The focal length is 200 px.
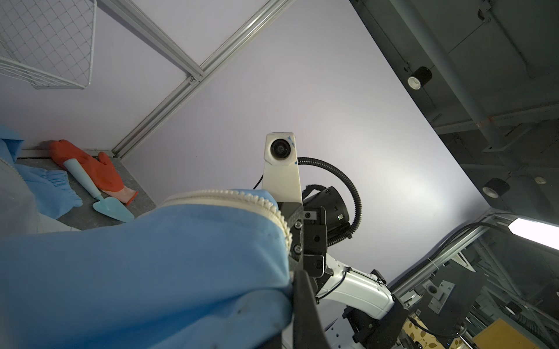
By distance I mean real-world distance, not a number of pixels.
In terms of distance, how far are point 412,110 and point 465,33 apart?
2.233 meters

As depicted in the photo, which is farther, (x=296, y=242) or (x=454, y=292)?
(x=454, y=292)

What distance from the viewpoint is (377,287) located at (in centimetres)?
34.1

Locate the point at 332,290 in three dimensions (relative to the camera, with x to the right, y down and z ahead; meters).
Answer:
(0.076, 0.170, 0.300)

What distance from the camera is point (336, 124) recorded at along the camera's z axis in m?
0.709

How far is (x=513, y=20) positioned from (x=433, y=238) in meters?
2.386

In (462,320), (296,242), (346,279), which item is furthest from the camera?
(462,320)

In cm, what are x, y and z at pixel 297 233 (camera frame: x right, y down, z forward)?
(1.3, 5.1, 17.5)

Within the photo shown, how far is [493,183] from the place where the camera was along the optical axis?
200.2 cm

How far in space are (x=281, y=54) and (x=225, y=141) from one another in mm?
343

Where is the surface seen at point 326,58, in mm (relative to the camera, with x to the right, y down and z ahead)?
(153, -369, 681)

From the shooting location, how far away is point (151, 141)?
2.316 feet

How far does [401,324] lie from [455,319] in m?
0.428

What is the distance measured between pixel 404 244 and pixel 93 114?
3.565 feet

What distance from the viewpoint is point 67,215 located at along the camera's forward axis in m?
0.425

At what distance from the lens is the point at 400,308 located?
0.350 meters

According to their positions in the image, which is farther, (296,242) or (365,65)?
(365,65)

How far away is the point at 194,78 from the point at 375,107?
24.97 inches

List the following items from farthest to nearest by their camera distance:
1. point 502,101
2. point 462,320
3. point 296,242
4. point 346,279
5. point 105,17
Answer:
point 502,101
point 462,320
point 105,17
point 346,279
point 296,242

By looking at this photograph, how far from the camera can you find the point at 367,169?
729 mm

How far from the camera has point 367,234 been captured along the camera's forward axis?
75.4cm

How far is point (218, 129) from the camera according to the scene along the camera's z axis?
27.78 inches

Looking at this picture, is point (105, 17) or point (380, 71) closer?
point (105, 17)
